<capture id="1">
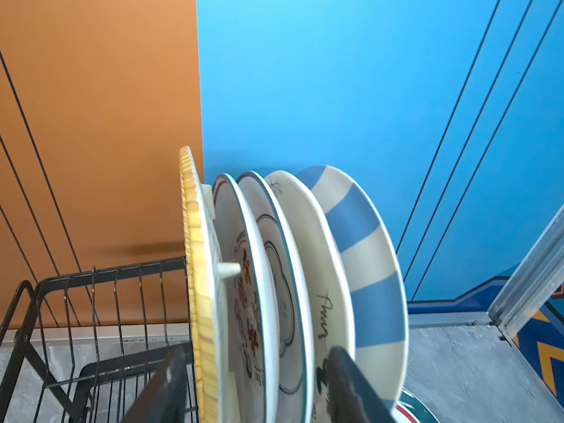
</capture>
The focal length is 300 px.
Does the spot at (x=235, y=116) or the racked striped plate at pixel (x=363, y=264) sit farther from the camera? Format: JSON {"estimate": "spot at (x=235, y=116)"}
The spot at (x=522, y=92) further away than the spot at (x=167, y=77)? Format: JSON {"estimate": true}
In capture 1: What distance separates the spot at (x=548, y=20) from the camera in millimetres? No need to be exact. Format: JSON {"estimate_mm": 355}
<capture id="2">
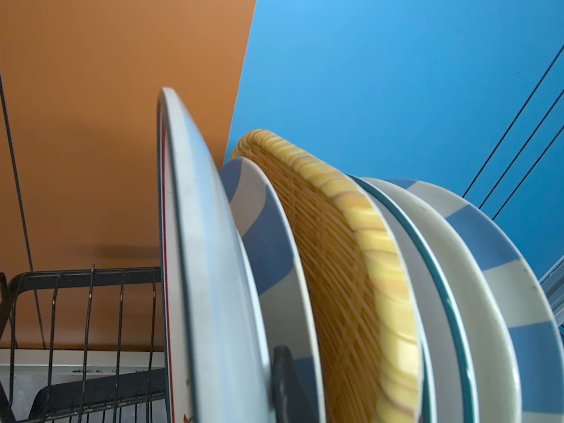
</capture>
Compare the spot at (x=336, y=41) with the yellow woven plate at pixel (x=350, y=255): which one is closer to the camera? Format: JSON {"estimate": "yellow woven plate at pixel (x=350, y=255)"}
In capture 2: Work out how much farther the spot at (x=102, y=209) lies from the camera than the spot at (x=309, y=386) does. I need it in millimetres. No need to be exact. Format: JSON {"estimate_mm": 226}
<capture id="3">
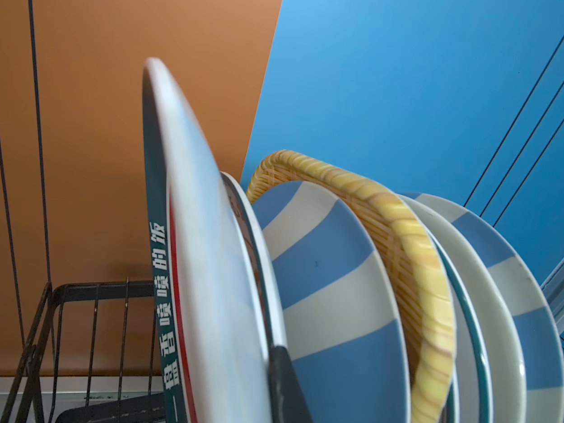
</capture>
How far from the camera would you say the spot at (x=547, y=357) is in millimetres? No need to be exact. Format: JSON {"estimate_mm": 180}
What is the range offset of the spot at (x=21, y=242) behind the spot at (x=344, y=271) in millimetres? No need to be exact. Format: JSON {"estimate_mm": 161}
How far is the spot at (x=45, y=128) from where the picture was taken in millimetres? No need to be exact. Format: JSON {"estimate_mm": 272}
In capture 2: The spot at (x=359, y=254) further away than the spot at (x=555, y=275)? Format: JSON {"estimate": false}
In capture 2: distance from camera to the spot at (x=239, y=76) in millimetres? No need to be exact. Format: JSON {"estimate_mm": 277}
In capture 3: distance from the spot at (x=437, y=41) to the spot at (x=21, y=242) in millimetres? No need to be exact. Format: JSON {"estimate_mm": 498}
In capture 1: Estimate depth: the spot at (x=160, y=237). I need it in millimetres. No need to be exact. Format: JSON {"estimate_mm": 453}
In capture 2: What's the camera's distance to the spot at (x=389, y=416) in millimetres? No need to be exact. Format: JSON {"estimate_mm": 96}
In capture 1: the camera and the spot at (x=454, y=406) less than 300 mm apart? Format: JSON {"estimate": false}
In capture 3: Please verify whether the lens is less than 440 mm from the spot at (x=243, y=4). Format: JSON {"estimate": true}
